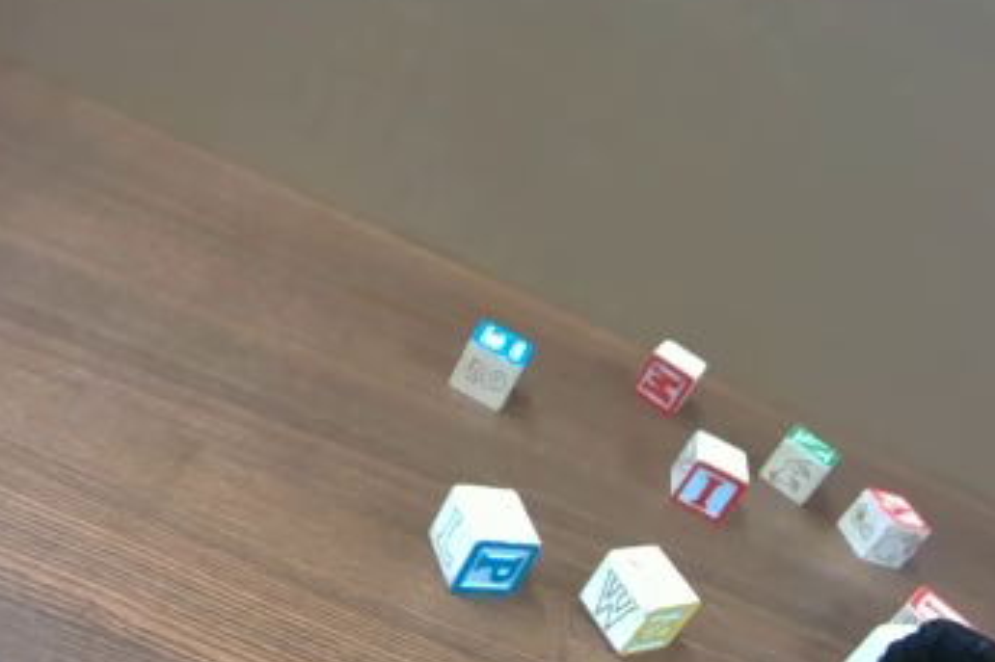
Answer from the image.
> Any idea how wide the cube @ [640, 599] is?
3.9 centimeters
